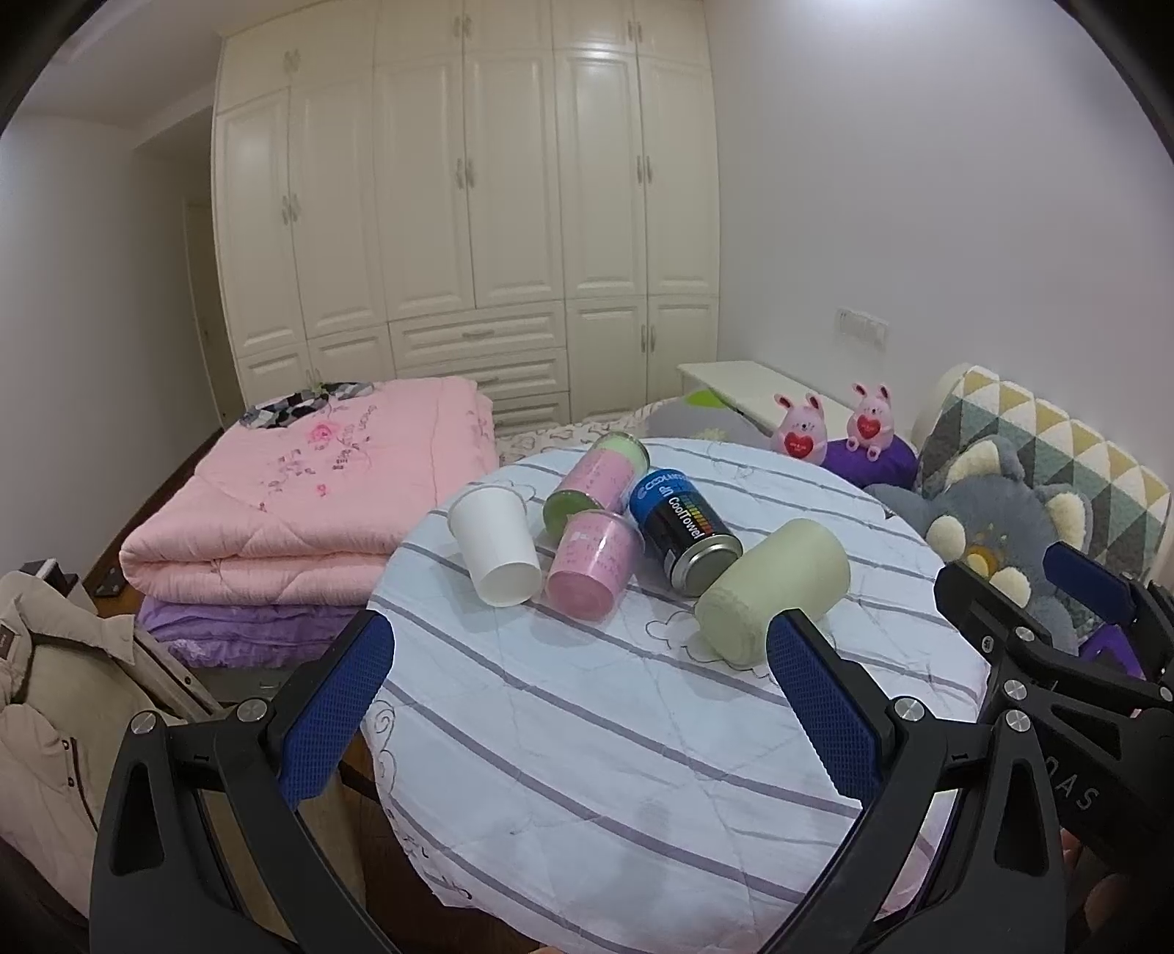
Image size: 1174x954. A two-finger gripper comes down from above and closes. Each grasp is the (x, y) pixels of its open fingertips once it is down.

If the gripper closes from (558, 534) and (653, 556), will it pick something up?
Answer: Yes

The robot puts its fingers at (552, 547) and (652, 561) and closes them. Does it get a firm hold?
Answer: Yes

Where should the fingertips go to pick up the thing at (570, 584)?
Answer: [[548, 556], [646, 575]]

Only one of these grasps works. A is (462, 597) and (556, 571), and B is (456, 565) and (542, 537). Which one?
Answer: B

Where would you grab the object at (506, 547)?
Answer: [[444, 555], [546, 535]]

